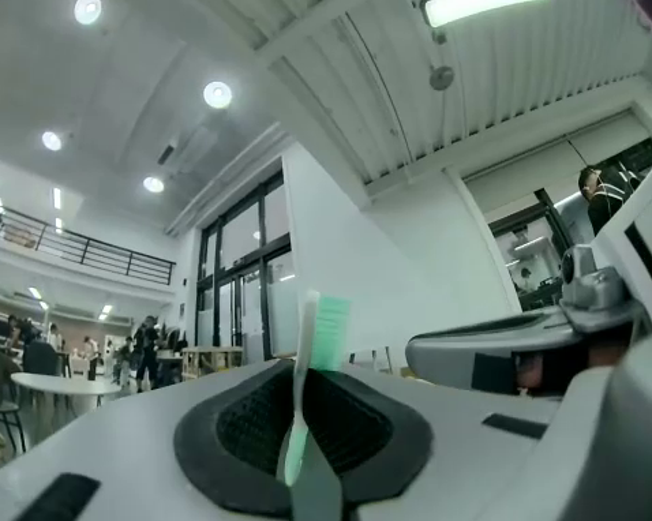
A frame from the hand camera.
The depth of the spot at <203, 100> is 2.80 metres.
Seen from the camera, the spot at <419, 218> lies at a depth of 2.19 metres.
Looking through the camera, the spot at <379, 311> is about 2.17 metres away.
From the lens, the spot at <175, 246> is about 5.04 metres away.
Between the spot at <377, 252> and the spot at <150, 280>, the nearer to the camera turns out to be the spot at <377, 252>.
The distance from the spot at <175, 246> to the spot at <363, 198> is 5.53 metres.
